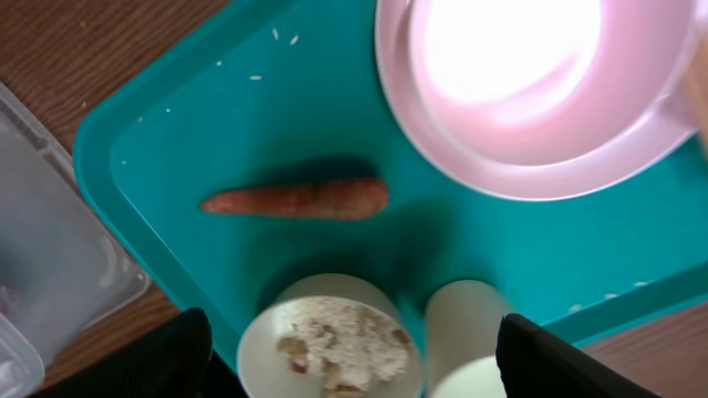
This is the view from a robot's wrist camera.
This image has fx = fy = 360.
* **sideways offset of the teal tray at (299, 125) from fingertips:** 3.4 cm to the left
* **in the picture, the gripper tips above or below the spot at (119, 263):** Below
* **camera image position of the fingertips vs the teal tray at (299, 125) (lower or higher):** Lower
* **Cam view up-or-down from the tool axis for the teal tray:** Up
